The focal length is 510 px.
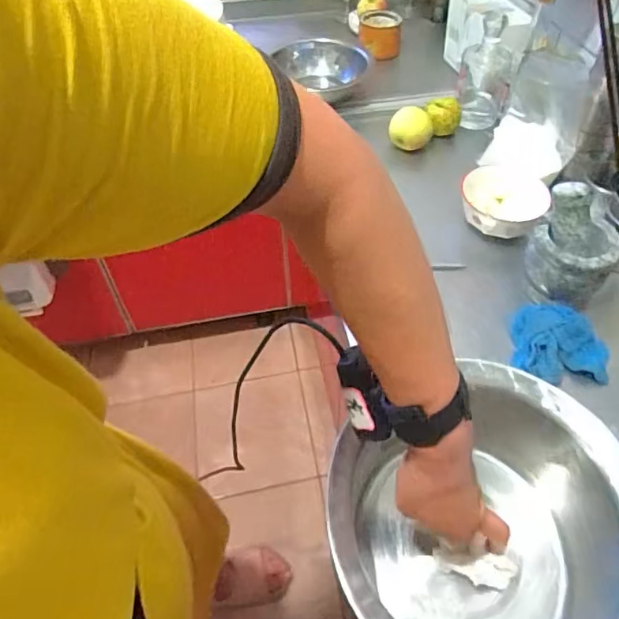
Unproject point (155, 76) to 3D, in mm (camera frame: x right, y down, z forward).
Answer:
(-57, -86, 180)

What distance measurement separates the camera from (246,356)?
1484mm

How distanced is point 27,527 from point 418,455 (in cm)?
25.0

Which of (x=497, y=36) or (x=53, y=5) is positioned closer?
(x=53, y=5)

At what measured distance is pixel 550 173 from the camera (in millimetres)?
745

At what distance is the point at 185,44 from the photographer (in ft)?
0.615

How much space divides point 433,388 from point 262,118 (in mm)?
213

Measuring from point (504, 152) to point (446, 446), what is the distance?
0.586 m

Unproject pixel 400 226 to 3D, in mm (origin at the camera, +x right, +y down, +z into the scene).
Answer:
(53, -49, 292)

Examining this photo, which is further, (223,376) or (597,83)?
(223,376)

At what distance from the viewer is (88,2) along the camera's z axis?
0.156 meters

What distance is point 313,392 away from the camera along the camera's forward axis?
143.8cm

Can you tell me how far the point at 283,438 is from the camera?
139.5 cm

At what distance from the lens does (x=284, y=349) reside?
1488 millimetres

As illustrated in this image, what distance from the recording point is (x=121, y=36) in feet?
0.544

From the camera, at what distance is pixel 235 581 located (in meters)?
1.155

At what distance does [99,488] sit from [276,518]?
106.3 cm

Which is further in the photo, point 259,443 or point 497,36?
point 259,443

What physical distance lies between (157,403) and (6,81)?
1.377 m

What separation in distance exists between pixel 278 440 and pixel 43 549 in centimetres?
117.6

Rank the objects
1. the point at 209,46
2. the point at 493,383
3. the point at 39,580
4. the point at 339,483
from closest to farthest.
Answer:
1. the point at 209,46
2. the point at 39,580
3. the point at 339,483
4. the point at 493,383

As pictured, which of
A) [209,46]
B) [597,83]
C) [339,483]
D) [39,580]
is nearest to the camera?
[209,46]

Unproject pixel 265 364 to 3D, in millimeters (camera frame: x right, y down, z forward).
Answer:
(-120, 144, 1479)
